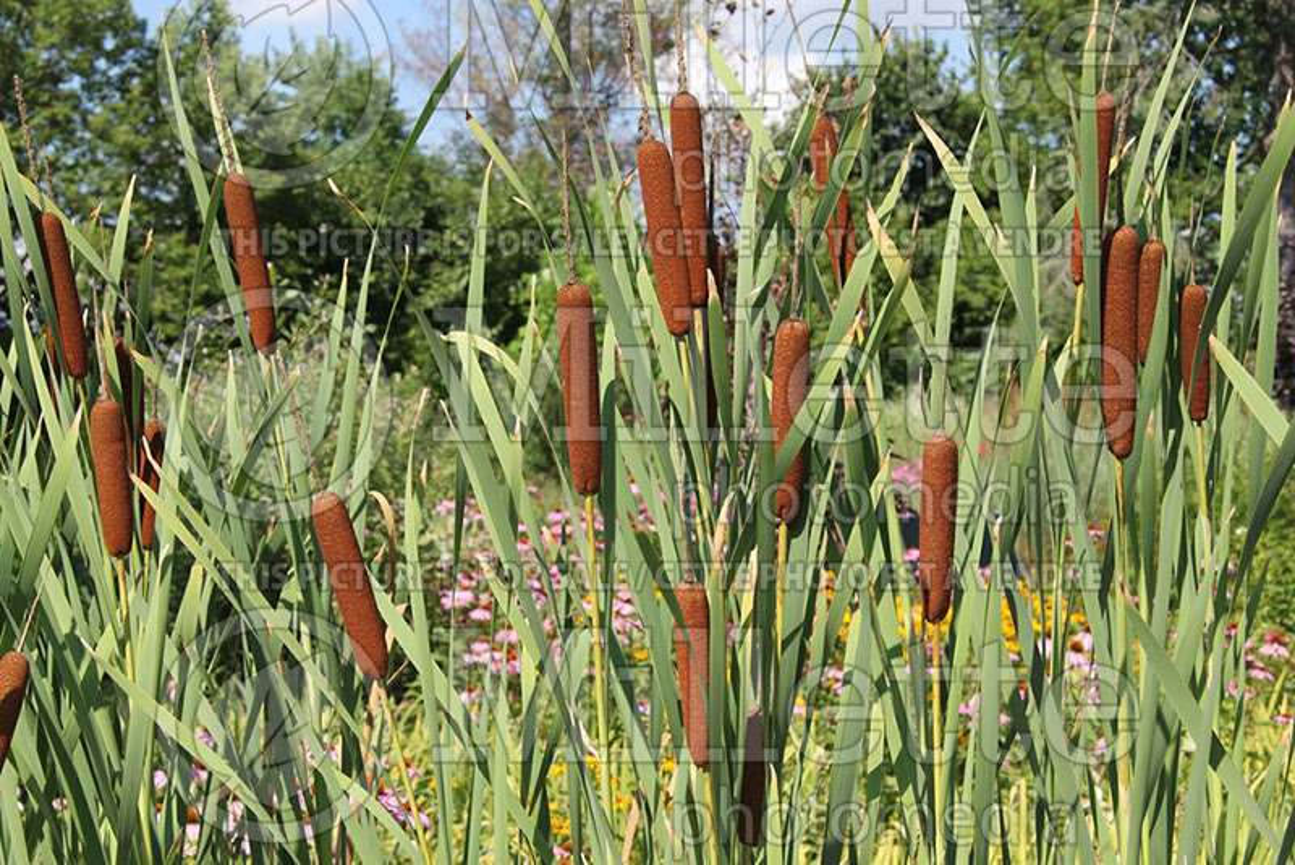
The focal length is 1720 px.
Question: The cattail stem at <598, 668> — depth in cm?
Answer: 124 cm

Question: What's the camera's distance to the surface at <690, 203> in cm?
Answer: 118 cm

Question: If you measured straight from the cattail stem at <598, 668> to the surface at <1044, 639> with a ruler, what would you get in cm?
Answer: 35 cm

Question: Next, the distance between the surface at <836, 438> and the surface at <690, 203>. Measure in cm.
Answer: 23 cm

Question: What's the camera's distance to the surface at <1044, 639> in cm?
Answer: 133 cm

Question: depth from camera for the surface at <1133, 397>
Measure in cm.
Answer: 123 cm

